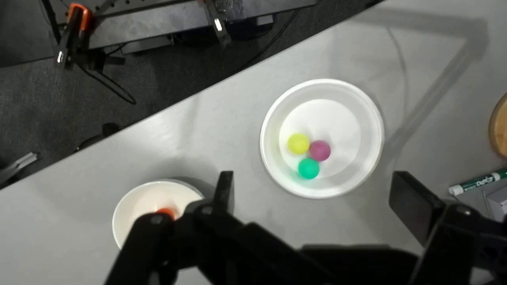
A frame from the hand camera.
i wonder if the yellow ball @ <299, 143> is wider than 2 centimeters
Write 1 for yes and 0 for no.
1
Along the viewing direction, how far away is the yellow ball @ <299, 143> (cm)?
I'd estimate 51.5 centimeters.
